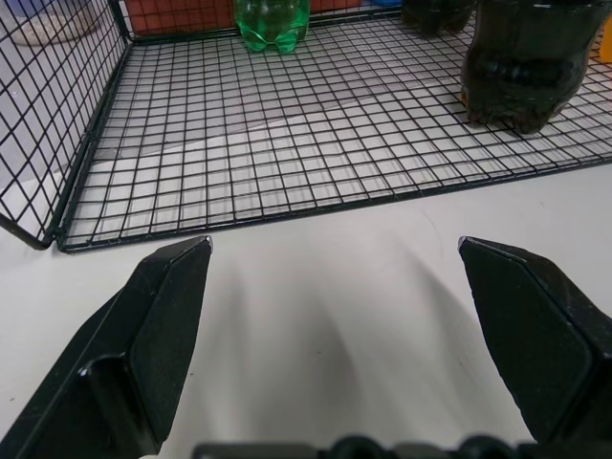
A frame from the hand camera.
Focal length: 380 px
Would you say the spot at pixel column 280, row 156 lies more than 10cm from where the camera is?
yep
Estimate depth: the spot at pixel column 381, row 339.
13.3cm
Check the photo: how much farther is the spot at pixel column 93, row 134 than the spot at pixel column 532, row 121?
3.6cm
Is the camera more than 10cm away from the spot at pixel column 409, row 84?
yep
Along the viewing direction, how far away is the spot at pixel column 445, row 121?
23.3cm
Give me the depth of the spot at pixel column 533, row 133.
21.3cm
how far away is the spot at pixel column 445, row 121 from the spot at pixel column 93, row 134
22.5cm
